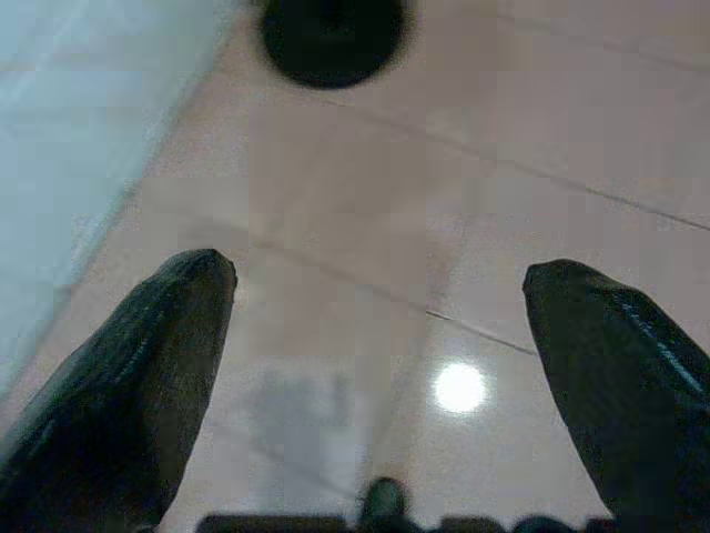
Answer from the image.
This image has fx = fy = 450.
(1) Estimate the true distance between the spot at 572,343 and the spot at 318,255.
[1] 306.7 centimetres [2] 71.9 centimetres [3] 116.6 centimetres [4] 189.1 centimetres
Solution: [2] 71.9 centimetres
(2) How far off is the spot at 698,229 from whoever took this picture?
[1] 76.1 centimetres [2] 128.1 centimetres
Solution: [1] 76.1 centimetres
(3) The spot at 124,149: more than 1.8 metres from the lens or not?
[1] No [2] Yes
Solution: [1] No
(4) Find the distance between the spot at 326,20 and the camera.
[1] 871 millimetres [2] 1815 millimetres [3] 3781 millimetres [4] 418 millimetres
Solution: [1] 871 millimetres
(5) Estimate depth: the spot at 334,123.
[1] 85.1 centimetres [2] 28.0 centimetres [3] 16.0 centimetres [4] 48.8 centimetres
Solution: [1] 85.1 centimetres
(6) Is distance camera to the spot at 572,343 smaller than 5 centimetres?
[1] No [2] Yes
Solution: [1] No
